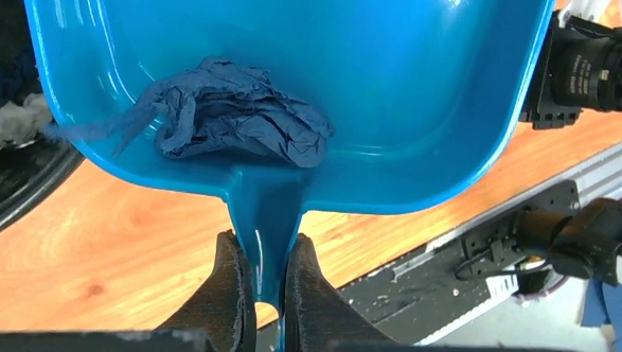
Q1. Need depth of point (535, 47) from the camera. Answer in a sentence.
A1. Point (535, 47) sits 4.1 inches from the camera.

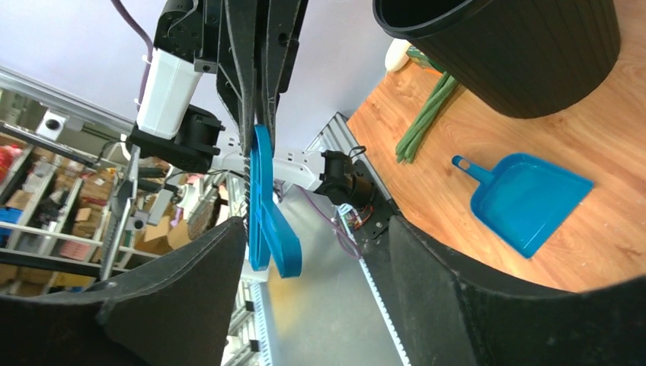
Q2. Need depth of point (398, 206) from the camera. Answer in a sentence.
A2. Point (398, 206) sits 25.2 inches from the camera.

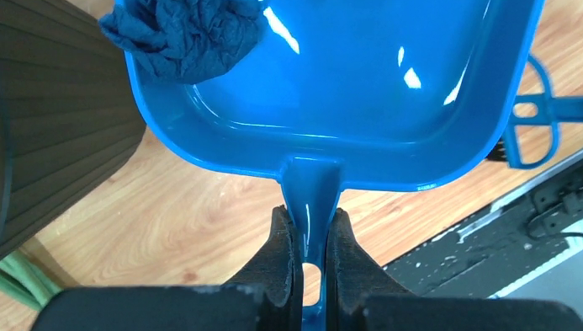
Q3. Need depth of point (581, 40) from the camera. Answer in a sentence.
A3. Point (581, 40) sits 16.0 inches from the camera.

